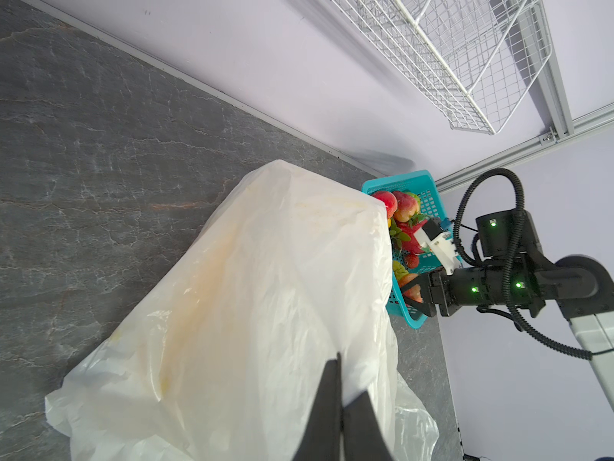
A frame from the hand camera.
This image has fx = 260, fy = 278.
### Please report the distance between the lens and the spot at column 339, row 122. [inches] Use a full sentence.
The spot at column 339, row 122 appears at a camera distance of 21.5 in.

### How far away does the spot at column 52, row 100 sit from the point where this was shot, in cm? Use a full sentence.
In camera coordinates, the spot at column 52, row 100 has a depth of 30.9 cm.

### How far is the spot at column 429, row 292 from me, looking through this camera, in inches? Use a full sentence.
The camera sees the spot at column 429, row 292 at a depth of 15.9 in.

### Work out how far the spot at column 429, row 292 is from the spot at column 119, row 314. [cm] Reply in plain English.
Straight-line distance, the spot at column 429, row 292 to the spot at column 119, row 314: 40.9 cm.

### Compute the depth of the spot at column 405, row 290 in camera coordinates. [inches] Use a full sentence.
The camera sees the spot at column 405, row 290 at a depth of 17.5 in.

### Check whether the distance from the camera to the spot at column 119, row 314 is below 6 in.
no

